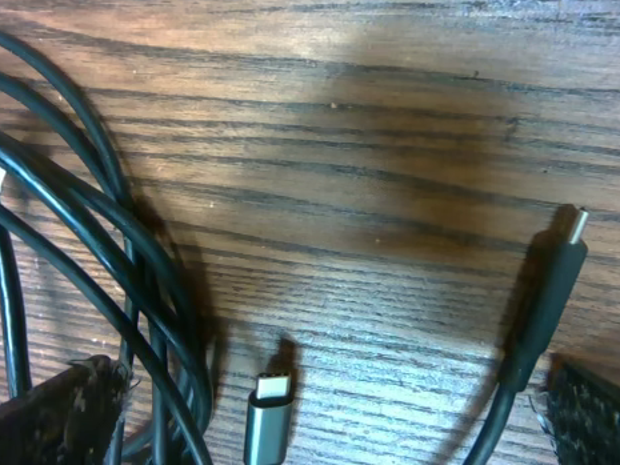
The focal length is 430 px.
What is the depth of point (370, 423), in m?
0.112
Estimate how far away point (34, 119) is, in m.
0.110
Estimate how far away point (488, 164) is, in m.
0.090
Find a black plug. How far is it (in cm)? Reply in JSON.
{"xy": [563, 273], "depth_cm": 9.0}
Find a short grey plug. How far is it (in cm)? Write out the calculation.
Position in the image: (268, 423)
Opposite edges: (247, 417), (291, 421)
Apparent size = √((291 - 247)² + (421 - 417)²) = 44 px
Actual size ≈ 1.1 cm
Depth = focal length · actual size / apparent size = 430 · 1.1 / 44 = 10.8 cm
